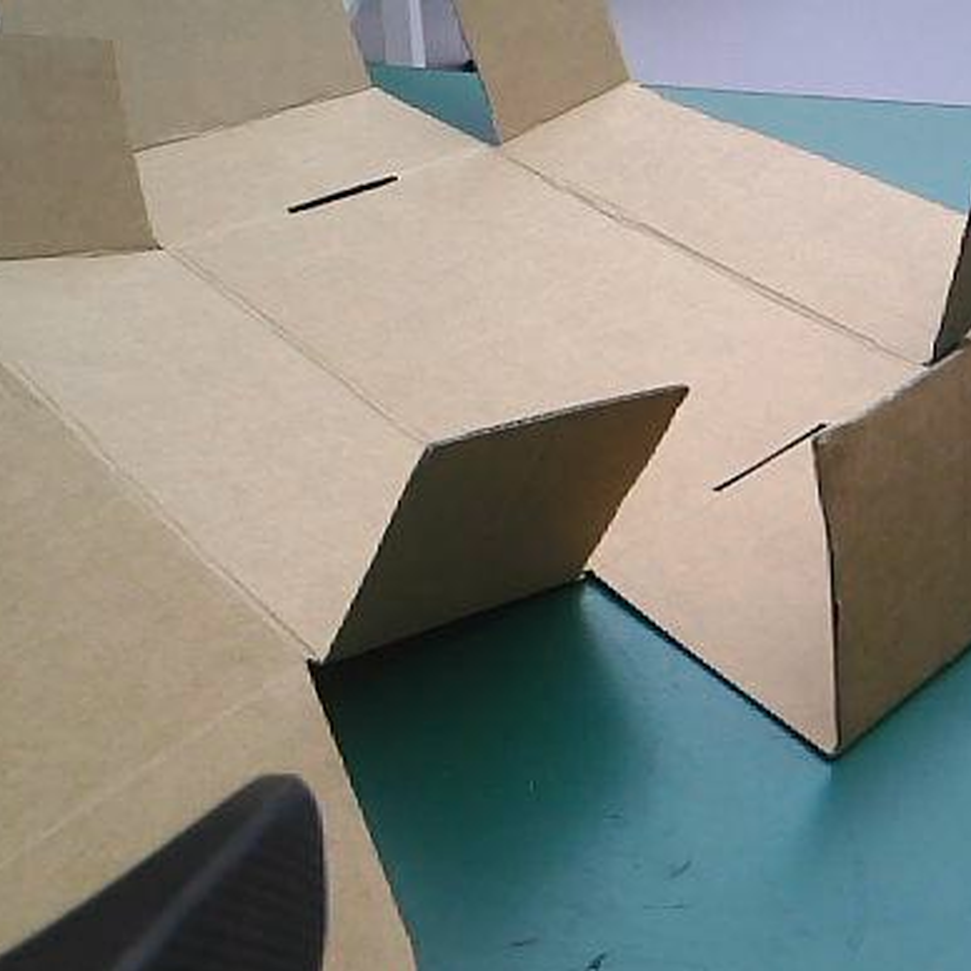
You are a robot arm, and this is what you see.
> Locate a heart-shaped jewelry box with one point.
Not visible.
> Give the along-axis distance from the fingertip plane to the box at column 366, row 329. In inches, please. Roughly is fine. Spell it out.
Sixteen inches.
